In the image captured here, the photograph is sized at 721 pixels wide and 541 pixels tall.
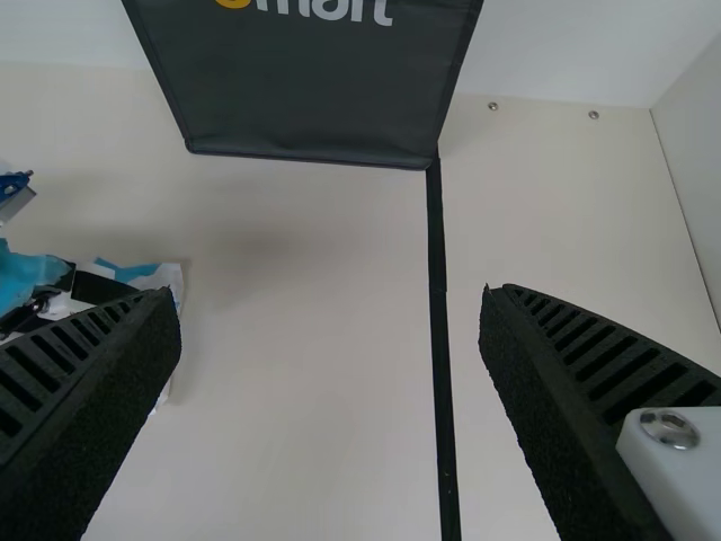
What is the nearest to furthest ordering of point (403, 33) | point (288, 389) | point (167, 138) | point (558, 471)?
point (558, 471) → point (403, 33) → point (288, 389) → point (167, 138)

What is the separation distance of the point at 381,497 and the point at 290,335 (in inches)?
6.74

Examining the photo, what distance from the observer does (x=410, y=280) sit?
1.573 ft

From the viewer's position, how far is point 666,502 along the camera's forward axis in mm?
54

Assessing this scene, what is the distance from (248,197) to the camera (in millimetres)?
507

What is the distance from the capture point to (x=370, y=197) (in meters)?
0.52

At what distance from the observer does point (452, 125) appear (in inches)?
22.68

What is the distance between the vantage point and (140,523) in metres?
0.37

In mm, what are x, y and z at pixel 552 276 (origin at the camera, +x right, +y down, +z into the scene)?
(214, 8, 495)

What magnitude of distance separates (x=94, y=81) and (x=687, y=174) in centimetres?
76.3

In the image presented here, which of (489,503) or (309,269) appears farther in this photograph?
(309,269)

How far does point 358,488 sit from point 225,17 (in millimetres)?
423

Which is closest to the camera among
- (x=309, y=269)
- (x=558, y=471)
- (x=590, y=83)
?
(x=558, y=471)

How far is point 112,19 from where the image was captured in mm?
519

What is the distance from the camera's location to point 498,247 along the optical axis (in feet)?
1.66

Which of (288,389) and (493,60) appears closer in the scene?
(288,389)

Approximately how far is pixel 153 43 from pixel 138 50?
20.3cm

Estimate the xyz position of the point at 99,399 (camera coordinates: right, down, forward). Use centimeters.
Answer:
(-4.7, 2.3, 7.8)

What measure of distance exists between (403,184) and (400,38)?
0.18m

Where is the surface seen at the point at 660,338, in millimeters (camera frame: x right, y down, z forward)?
(326, 75, 477)

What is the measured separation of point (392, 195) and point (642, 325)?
312mm

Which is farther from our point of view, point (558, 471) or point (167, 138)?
point (167, 138)

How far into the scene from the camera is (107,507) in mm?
369
